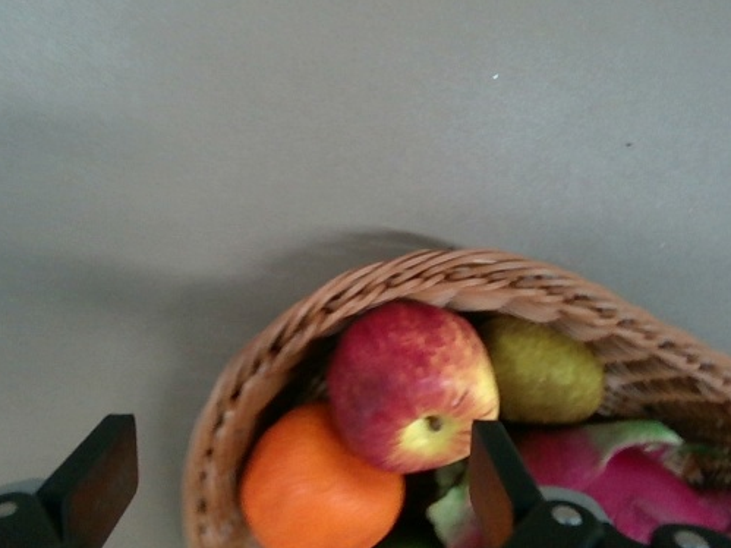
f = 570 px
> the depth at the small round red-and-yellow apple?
220 mm
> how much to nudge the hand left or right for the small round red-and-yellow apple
37 mm right
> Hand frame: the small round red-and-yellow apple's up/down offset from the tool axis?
3 mm up
